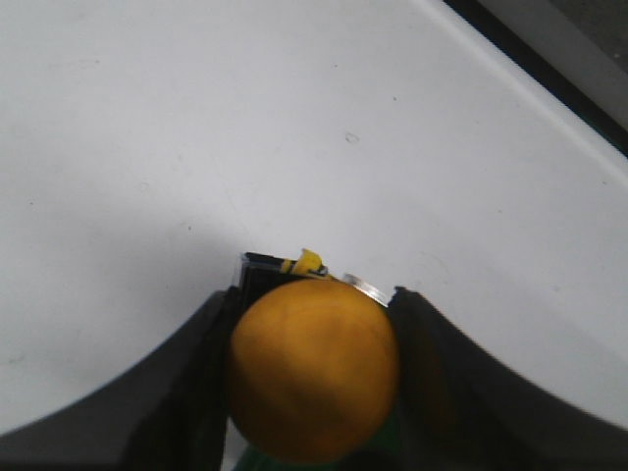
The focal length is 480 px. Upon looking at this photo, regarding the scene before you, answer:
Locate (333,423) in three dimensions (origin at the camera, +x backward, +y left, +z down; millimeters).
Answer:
(-99, -4, 43)

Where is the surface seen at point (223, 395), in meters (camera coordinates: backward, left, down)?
(-0.107, 0.020, 0.040)

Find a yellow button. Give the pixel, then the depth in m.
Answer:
[313, 371], 0.099 m

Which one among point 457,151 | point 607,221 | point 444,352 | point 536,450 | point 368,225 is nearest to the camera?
point 536,450

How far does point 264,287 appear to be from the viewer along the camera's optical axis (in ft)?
0.465

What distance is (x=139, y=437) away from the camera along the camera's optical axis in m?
0.063

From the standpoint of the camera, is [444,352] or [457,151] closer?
[444,352]

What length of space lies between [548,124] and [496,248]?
98mm

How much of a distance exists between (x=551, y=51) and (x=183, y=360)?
32.3 cm

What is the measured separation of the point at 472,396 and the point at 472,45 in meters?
0.301

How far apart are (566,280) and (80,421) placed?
0.342 meters

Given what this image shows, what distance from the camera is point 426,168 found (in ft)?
1.029

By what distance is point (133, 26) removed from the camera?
0.271m

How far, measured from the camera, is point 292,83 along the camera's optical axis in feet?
0.961

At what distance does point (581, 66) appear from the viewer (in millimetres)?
315

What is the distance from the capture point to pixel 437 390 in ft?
0.296

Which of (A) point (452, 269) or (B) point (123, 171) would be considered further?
(A) point (452, 269)

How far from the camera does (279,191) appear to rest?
287 millimetres
